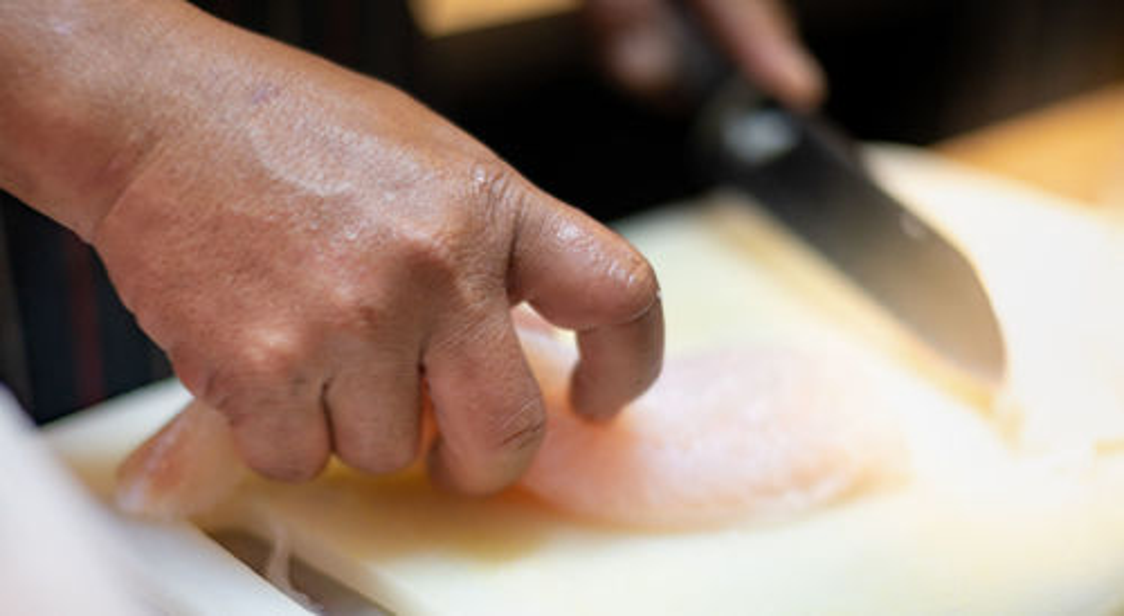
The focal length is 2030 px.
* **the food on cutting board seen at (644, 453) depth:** 21.8 inches.
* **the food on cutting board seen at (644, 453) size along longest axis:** 8.3 inches.
